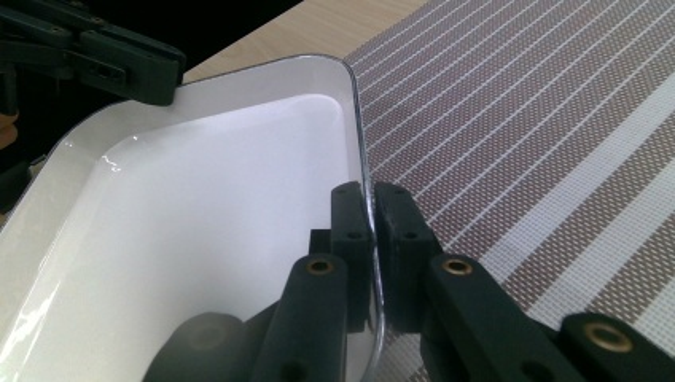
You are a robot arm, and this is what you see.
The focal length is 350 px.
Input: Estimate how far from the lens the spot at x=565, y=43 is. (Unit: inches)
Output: Roughly 7.5 in
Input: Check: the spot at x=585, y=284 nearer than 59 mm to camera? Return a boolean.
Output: False
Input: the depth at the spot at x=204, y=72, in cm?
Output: Roughly 26.7 cm
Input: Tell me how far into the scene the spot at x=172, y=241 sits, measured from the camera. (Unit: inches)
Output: Roughly 6.8 in
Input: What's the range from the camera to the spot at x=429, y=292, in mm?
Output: Roughly 69 mm
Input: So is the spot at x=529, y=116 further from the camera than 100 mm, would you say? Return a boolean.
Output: True
